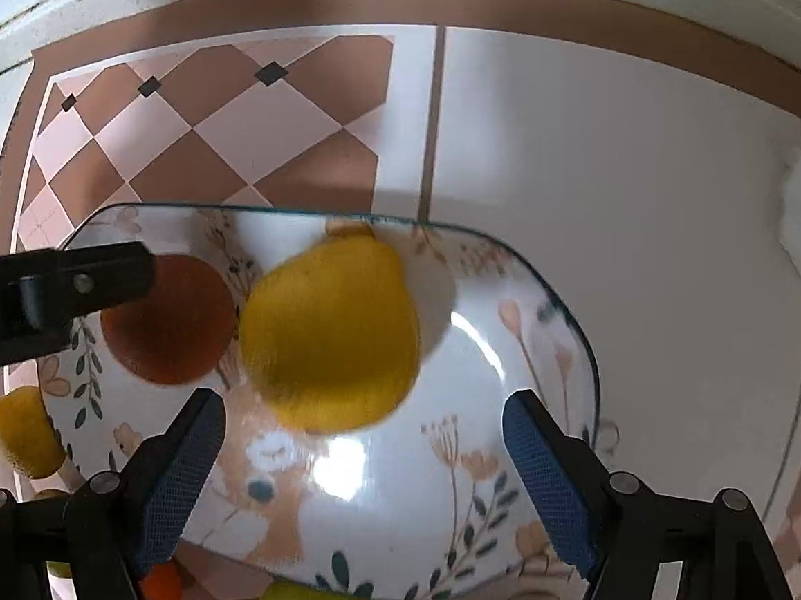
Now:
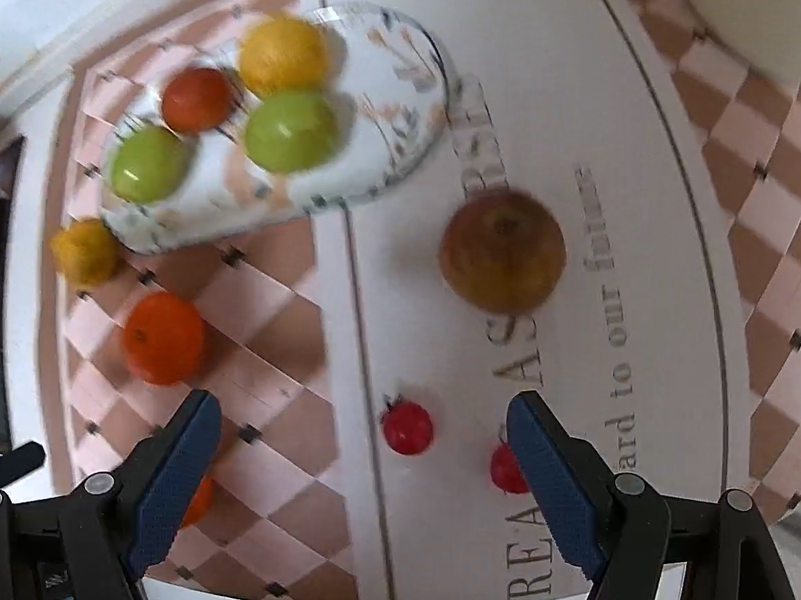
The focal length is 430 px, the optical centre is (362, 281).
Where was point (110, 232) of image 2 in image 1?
[54, 433]
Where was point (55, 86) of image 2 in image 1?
[13, 72]
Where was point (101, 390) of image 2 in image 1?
hidden
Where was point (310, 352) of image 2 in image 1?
out of view
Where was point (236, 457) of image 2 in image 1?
out of view
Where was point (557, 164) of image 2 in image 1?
hidden
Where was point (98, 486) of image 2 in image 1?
on the gripper
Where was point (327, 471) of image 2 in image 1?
out of view
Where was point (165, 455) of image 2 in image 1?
on the gripper
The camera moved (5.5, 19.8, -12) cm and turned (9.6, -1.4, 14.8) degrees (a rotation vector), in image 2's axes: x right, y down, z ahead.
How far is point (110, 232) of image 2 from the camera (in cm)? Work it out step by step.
In image 1: (54, 433)
Lens distortion: too large to triangulate
Depth ≈ 29.1 cm
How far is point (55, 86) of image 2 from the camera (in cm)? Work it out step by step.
In image 1: (13, 72)
Lens distortion: too large to triangulate
Depth ≈ 41.3 cm
